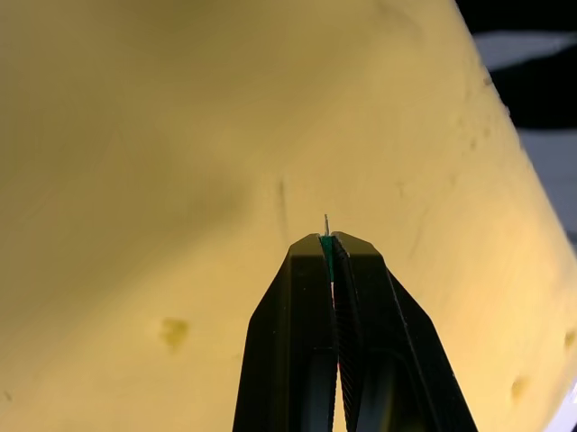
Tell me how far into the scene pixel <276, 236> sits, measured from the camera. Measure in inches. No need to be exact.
~5 inches.
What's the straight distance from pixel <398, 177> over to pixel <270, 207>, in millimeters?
~62 millimeters.
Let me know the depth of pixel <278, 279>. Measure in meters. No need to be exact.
~0.07 meters.
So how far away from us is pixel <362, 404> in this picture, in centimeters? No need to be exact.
~6 centimeters.
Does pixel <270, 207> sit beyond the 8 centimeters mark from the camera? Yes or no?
Yes.
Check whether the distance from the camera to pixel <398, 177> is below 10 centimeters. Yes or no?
No.
